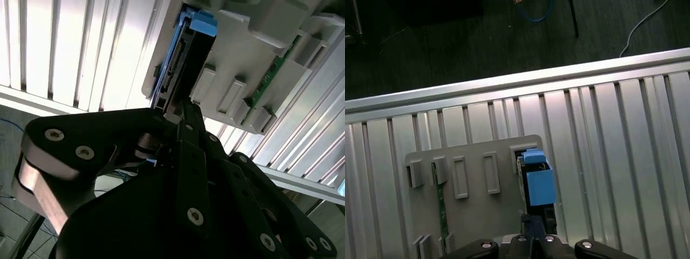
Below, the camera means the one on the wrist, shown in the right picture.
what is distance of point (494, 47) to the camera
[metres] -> About 1.153 m.
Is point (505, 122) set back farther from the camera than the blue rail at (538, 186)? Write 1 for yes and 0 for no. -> 1
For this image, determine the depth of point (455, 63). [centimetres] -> About 114.6 cm.
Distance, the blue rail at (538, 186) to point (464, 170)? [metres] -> About 0.171 m.
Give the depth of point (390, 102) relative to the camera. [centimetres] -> About 32.5 cm.
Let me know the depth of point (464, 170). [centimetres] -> About 30.8 cm.
